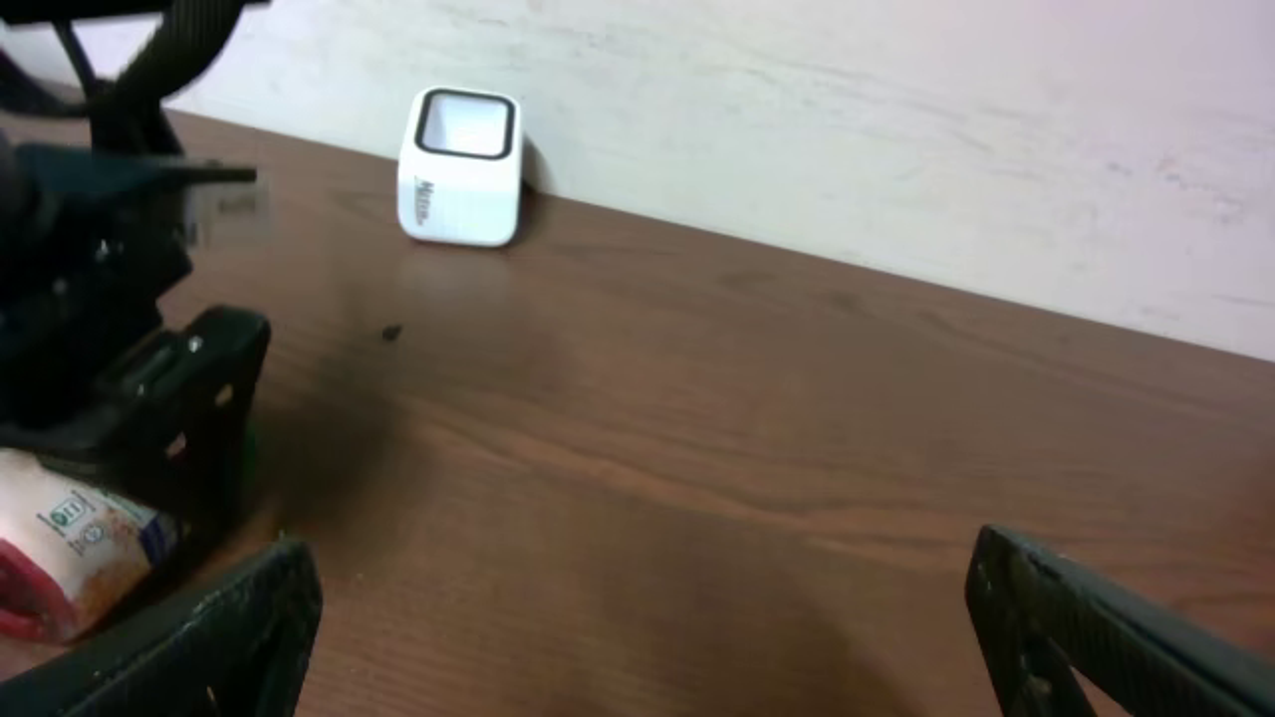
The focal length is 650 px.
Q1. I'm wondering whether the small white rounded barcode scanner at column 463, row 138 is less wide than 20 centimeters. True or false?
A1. true

